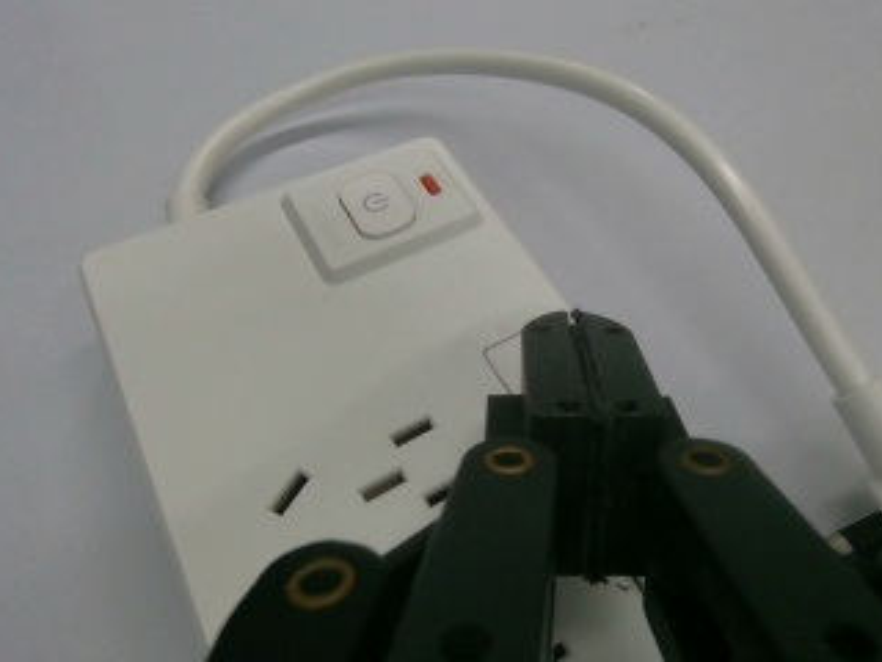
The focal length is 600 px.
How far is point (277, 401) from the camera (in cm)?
11.1
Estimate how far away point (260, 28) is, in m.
0.209
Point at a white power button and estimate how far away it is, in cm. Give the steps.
Position in the image: (373, 199)
Edges: (354, 219), (401, 190)
Span in pixels = sqrt((401 - 354)^2 + (219 - 190)^2) = 55 px
Real span: about 1.3 cm
Distance from the camera = focal length * real span / span in pixels = 600 * 1.3 / 55 = 14.2 cm
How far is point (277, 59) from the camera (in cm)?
20.1
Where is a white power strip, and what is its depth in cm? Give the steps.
Position in the image: (312, 315)
Edges: (143, 448), (563, 303)
Span in pixels = sqrt((563 - 143)^2 + (448 - 303)^2) = 444 px
Real span: about 8.4 cm
Distance from the camera = focal length * real span / span in pixels = 600 * 8.4 / 444 = 11.4 cm
